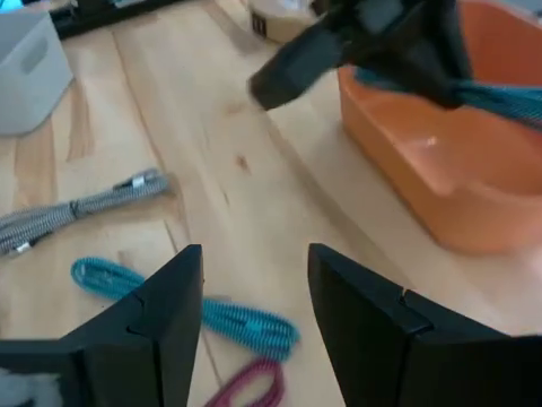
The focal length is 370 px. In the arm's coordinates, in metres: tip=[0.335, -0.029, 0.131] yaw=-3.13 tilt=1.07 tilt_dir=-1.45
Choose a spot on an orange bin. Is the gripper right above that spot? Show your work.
Orange bin: pixel (490, 180)
Spot straight below the gripper: (294, 385)
Offset right in the image ≈ 0.168 m
Offset up in the image ≈ 0.139 m
Image right, in the arm's axes = (cos(yaw), sin(yaw)) = (cos(-3.13), sin(-3.13)) = (-1.000, -0.012)
Image up, in the arm's axes = (-sin(yaw), cos(yaw)) = (0.012, -1.000)
Move = offset right × image right + offset up × image up = 0.168 × (-1.000, -0.012) + 0.139 × (0.012, -1.000) = (-0.166, -0.141) m
Target = tip + move = (0.335, -0.029) + (-0.166, -0.141) = (0.169, -0.170) m
Length of the move = √((-0.166)² + (-0.141)²) = 0.218 m
Lined up (within 0.02 m)? 0.218 ≥ 0.02, so no
